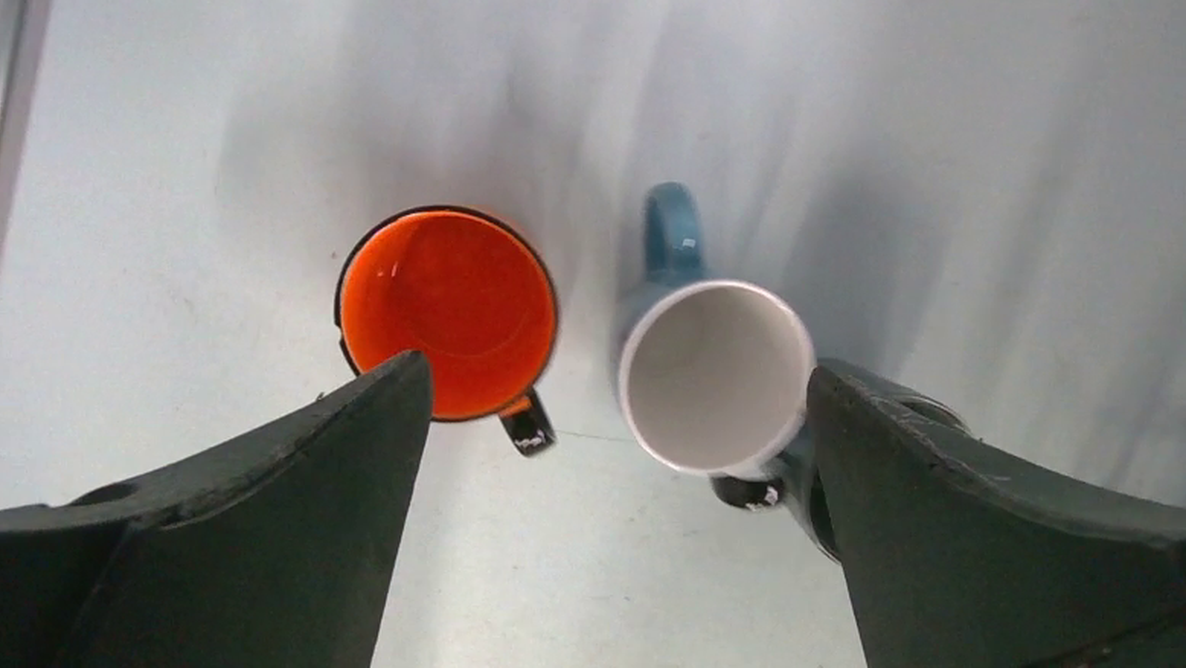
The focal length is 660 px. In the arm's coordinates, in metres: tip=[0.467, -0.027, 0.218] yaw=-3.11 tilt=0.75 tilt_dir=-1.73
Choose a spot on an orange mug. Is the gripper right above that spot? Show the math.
Orange mug: at (444, 293)
Spot straight below the gripper: (559, 282)
Error right in the image: about -0.059 m
Error up in the image: about -0.003 m
Image right, in the arm's axes = (cos(yaw), sin(yaw)) = (cos(-3.11), sin(-3.11)) = (-1.000, -0.032)
Image up, in the arm's axes = (-sin(yaw), cos(yaw)) = (0.032, -1.000)
Move = error right * image right + error up * image up = -0.059 * (-1.000, -0.032) + (-0.003) * (0.032, -1.000) = (0.059, 0.005) m
Target = tip + move = (0.467, -0.027) + (0.059, 0.005) = (0.526, -0.022) m
Distance to move = sqrt(0.059^2 + 0.005^2) = 0.059 m
Lined up (within 0.02 m)? 0.059 >= 0.02, so no
